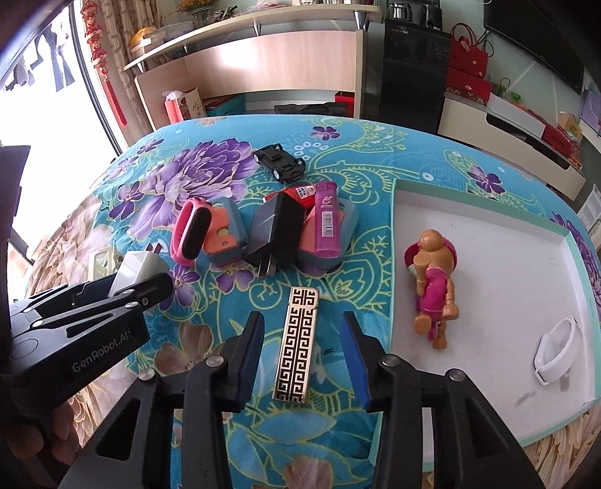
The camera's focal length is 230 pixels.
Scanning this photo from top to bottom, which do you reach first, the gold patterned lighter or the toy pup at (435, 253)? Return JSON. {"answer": "the toy pup"}
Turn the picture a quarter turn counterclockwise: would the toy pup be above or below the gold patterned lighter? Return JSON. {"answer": "above"}
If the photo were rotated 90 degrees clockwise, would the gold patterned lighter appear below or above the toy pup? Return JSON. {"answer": "above"}
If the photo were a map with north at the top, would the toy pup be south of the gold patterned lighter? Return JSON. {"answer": "no"}
